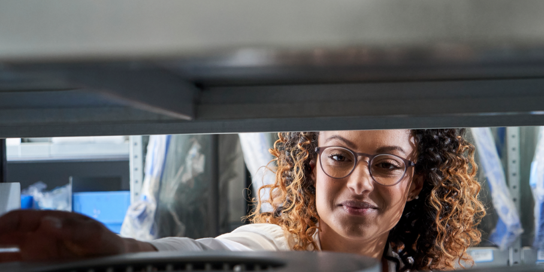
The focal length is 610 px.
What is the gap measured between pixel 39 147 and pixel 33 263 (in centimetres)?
251

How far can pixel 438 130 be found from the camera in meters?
1.59

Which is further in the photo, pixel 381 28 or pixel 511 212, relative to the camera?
pixel 511 212

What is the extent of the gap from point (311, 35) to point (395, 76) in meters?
0.43

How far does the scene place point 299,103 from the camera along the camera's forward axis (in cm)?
79

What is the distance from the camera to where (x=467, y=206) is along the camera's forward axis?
1701 millimetres

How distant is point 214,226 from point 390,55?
242cm

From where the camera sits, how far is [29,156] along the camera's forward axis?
3008 millimetres

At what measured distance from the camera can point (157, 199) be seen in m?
2.64

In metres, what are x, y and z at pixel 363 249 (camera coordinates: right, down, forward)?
(0.24, 0.30, 1.59)

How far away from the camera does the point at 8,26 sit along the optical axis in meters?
0.33

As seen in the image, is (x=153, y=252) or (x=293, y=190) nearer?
(x=153, y=252)

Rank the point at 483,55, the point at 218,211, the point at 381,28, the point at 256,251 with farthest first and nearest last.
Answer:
the point at 218,211 → the point at 256,251 → the point at 483,55 → the point at 381,28

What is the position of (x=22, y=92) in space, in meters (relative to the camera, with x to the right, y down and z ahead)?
(-0.30, -0.05, 0.77)

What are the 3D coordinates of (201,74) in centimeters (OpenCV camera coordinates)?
(-8, -7, 71)

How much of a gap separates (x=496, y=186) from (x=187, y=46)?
7.35 ft

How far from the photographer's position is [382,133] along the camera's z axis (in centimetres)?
148

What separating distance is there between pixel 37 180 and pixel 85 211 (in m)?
0.37

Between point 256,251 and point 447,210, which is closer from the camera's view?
point 256,251

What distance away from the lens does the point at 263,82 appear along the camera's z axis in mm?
795

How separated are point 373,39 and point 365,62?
0.22 m

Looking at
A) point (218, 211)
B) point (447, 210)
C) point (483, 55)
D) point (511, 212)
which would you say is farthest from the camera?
point (218, 211)

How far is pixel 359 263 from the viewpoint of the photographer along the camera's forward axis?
1.75 ft
